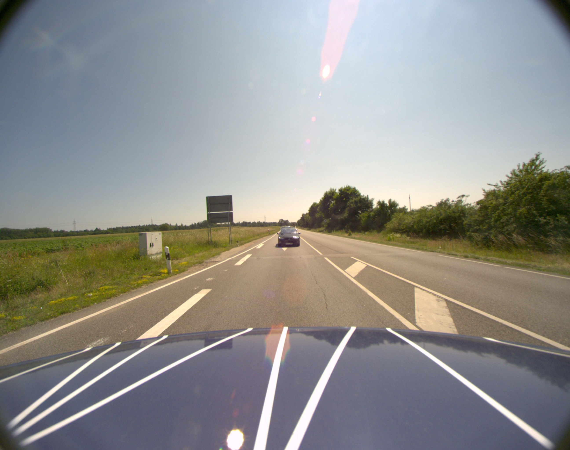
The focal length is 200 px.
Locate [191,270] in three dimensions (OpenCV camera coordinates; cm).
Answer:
(-388, 177, 823)

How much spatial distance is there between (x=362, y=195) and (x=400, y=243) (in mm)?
21468

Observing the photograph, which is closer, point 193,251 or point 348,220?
point 193,251

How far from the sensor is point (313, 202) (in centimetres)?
7378

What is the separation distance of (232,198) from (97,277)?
37.5 feet

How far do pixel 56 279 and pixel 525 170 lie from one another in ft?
102

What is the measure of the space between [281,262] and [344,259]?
9.84ft

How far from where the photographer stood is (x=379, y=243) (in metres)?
16.3

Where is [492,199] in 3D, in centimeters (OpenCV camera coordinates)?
(1267, -170, 1230)

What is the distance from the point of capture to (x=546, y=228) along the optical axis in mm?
9933

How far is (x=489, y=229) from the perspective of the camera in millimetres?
12411

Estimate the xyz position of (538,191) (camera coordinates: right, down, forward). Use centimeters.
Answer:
(1369, -195, 1086)

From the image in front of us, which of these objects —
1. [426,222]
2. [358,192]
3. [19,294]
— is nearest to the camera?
[19,294]

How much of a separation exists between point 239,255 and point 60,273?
6.95 m

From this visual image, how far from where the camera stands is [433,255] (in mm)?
10165

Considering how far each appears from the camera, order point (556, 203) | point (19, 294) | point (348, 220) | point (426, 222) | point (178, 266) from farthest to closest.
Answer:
point (348, 220) → point (426, 222) → point (556, 203) → point (178, 266) → point (19, 294)

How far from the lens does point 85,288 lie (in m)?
5.97

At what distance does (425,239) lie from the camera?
54.8 feet

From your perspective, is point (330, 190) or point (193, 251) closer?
point (193, 251)

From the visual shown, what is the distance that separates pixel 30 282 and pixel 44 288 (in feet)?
1.73

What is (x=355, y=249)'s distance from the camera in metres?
13.2

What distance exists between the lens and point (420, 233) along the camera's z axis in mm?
18832

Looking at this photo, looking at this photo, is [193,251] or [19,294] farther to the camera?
[193,251]
